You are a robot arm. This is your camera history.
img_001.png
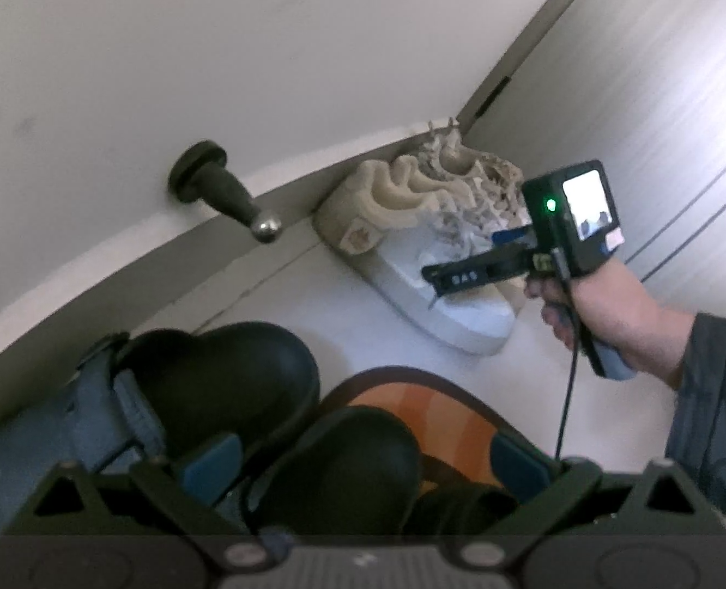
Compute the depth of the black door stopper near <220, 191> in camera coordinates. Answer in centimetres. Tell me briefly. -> About 22.6 cm from the camera.
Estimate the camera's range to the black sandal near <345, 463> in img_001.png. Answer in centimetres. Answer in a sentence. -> It's roughly 24.4 cm from the lens.
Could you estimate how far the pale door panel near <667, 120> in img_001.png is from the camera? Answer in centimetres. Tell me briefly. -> 55.1 cm from the camera.
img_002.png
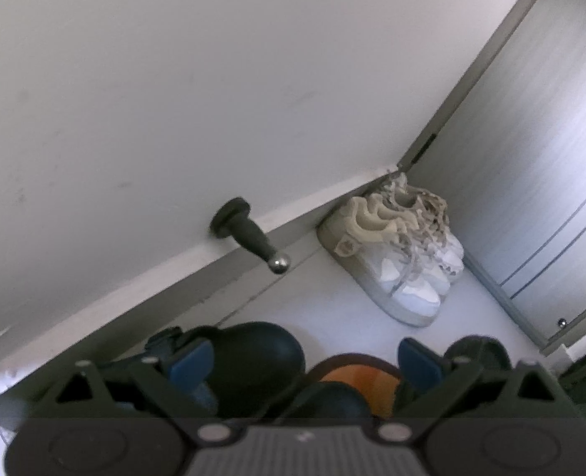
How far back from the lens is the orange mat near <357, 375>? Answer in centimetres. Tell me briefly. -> Around 34.7 cm.
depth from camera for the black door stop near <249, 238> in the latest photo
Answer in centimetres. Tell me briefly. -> Close to 26.7 cm.
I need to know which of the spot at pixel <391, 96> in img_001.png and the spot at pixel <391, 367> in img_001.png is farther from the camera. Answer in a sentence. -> The spot at pixel <391, 96> in img_001.png is more distant.
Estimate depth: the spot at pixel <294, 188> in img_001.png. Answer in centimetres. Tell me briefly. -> About 35.0 cm from the camera.
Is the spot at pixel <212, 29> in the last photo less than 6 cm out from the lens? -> No
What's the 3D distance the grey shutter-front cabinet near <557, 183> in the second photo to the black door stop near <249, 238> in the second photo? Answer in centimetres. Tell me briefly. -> Close to 82.0 cm.
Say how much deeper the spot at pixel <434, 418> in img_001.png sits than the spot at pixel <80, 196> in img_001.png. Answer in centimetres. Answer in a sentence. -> That's about 17.8 cm.
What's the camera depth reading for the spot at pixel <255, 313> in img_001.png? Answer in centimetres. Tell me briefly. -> Roughly 32.7 cm from the viewpoint.
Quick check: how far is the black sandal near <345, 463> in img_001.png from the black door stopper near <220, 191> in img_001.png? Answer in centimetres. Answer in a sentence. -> I get 19.2 cm.
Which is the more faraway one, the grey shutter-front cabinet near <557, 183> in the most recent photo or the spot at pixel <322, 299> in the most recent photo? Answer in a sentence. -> The grey shutter-front cabinet near <557, 183> in the most recent photo is further.
